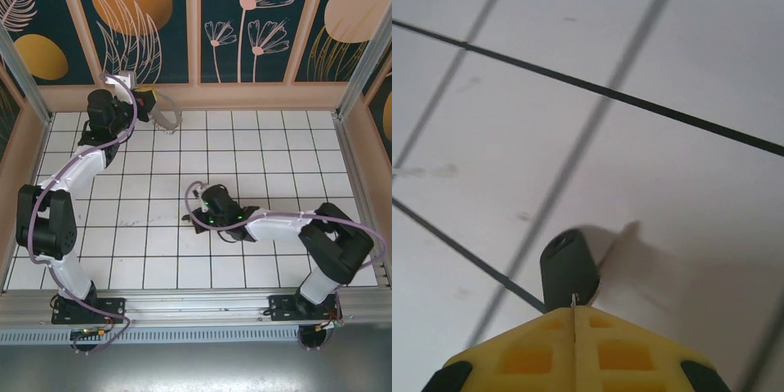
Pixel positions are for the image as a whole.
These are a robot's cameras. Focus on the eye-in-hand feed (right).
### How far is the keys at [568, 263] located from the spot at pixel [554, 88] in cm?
8.9 cm

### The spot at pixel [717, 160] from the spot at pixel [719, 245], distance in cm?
3.4 cm

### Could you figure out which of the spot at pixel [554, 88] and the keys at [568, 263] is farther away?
the spot at pixel [554, 88]

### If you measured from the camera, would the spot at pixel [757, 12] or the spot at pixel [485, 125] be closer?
the spot at pixel [757, 12]

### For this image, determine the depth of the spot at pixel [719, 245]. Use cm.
13.0 cm

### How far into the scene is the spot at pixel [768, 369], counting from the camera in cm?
11.5 cm

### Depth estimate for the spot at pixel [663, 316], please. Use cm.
12.9 cm

